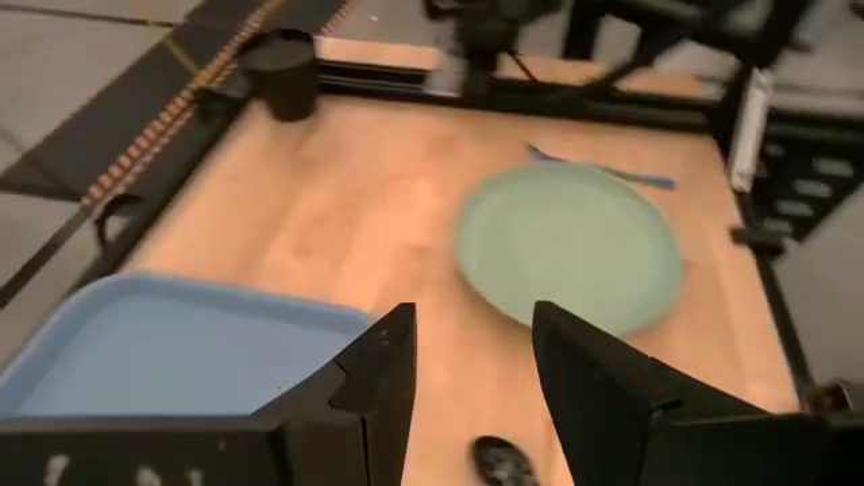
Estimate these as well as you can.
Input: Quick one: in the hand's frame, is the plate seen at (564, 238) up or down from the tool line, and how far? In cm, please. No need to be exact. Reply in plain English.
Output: It's 11 centimetres down in the gripper's frame.
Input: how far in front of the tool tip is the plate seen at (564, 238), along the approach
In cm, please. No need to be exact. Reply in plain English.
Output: 40 centimetres along the approach axis.
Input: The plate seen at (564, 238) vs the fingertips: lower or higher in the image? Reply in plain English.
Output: In the image, the plate seen at (564, 238) appears higher than the fingertips.
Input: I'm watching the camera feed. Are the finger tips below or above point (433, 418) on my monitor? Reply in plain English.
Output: In the photo, the finger tips are above point (433, 418).
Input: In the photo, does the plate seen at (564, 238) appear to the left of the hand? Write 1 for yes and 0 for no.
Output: 0
